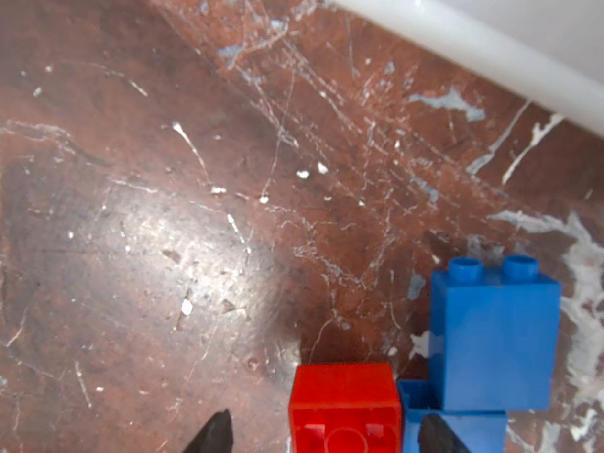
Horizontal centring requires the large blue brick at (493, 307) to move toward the left.
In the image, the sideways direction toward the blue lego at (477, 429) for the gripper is right.
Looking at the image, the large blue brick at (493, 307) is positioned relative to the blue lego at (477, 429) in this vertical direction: up.
